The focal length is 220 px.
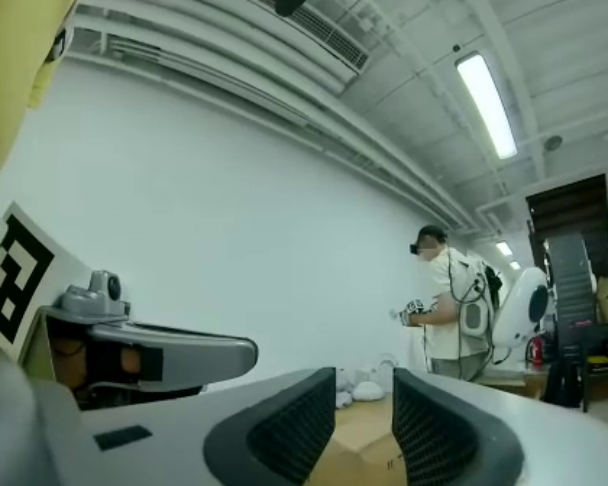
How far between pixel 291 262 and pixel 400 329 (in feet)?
4.075

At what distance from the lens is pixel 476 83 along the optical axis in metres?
0.975

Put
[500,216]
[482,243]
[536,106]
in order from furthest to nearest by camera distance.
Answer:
[482,243] > [500,216] > [536,106]

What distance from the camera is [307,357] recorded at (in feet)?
4.382

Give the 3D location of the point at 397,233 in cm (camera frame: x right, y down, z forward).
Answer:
(101.2, -11.6, 224.8)

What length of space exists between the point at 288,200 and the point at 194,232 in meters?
0.686

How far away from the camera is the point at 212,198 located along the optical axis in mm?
1360

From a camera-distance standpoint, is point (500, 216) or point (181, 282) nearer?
point (181, 282)

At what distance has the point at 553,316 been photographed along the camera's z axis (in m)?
1.470

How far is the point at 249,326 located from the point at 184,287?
0.416m

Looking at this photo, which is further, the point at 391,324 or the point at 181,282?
the point at 391,324

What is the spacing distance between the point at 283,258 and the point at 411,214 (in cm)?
189.9

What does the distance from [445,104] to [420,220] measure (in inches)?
59.65

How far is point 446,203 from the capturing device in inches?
96.10

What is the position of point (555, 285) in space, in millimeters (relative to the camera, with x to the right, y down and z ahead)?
(2890, 456, 1460)

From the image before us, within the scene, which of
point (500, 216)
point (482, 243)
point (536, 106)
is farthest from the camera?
point (482, 243)

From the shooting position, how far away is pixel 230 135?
154.3 cm

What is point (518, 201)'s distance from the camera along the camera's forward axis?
214.7 centimetres

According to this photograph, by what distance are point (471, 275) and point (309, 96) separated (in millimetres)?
1624

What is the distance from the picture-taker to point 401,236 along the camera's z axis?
89.71 inches

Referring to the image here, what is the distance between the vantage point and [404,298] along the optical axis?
199.8 cm

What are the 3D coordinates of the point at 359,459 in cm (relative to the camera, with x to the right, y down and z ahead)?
(12.8, 67.2, 48.3)

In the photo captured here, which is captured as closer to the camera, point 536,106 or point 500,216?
point 536,106
